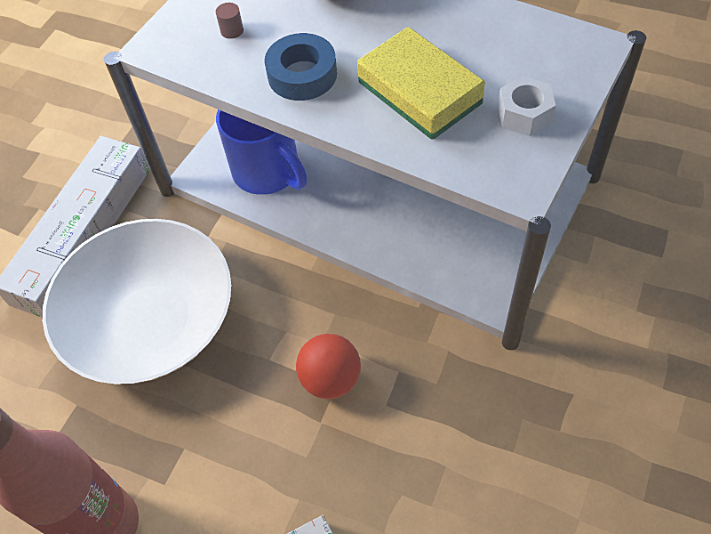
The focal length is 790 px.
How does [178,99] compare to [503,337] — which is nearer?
[503,337]

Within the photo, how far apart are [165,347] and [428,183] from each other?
0.305 meters

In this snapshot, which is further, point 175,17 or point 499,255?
point 499,255

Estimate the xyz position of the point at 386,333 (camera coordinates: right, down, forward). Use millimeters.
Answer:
(29, 62, 739)

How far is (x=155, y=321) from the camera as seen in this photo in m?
0.754

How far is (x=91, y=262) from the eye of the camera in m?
0.763

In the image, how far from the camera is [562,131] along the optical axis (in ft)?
2.011

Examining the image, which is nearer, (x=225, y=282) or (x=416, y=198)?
(x=225, y=282)

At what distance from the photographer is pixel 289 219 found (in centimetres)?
79.7

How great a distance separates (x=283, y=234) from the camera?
788 millimetres

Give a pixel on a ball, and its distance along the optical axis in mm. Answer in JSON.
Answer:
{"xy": [328, 366], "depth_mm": 665}

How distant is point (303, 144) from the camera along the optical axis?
848mm

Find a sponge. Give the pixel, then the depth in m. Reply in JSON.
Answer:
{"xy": [420, 82], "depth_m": 0.615}

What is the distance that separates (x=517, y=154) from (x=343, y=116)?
14.1 centimetres

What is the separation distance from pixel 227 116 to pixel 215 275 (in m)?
0.163

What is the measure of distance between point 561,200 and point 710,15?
0.347 m

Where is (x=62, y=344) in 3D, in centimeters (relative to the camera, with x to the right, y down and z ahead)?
(-26.2, 7.0, 71.2)

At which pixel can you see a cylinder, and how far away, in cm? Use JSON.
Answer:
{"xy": [229, 20], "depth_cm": 67.2}

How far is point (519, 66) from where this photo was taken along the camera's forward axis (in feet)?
2.139

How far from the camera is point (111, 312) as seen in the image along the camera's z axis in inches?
30.00
